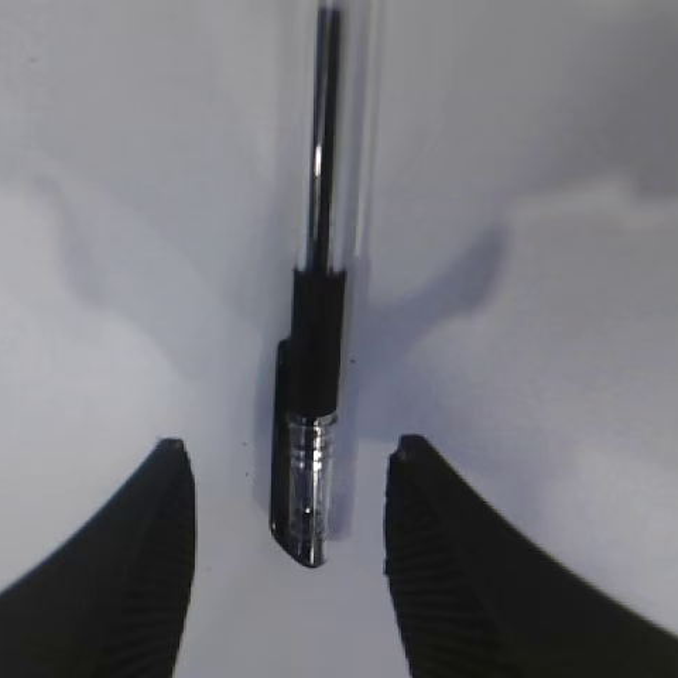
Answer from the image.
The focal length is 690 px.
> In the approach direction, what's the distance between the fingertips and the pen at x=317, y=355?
About 0.8 inches along the axis.
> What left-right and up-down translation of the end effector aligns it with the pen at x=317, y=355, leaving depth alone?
Adjust 0.2 inches to the right and 0.3 inches up.
